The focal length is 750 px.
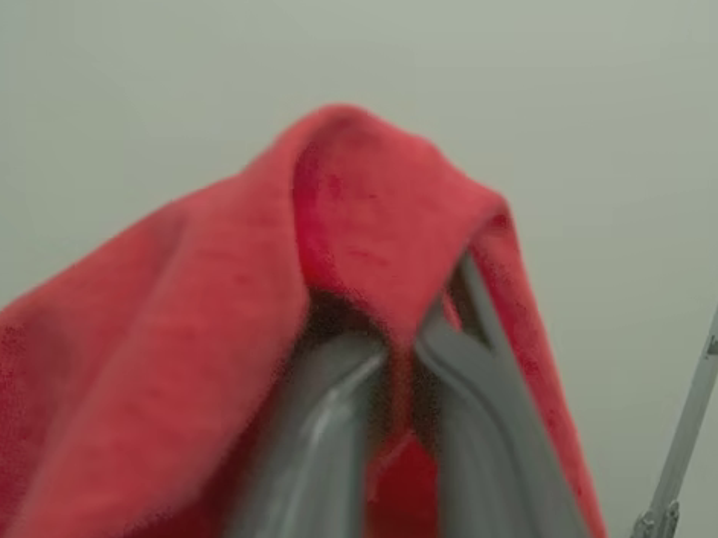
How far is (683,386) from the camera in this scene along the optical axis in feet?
3.693

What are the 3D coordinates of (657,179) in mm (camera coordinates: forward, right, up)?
(915, 378, 113)

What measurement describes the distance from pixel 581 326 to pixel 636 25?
1.207ft

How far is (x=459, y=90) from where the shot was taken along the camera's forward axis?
2.247 feet

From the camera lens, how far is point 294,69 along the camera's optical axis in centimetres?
58.3

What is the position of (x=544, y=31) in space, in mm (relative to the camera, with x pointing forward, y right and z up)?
(721, 187, 239)

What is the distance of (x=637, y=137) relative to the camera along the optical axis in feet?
2.839

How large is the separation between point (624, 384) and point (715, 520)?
0.355 m

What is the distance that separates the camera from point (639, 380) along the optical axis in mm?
1044

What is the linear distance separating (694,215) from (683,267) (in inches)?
3.00

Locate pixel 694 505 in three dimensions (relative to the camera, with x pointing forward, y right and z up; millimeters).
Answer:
(1188, 535, -377)

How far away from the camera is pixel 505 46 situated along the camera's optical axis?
2.289ft

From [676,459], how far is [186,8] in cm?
102.8

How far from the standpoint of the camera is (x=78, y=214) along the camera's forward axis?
0.530m

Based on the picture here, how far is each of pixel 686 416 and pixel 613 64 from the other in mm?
626

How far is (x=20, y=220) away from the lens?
1.676ft

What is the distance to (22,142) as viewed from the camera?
49.4cm
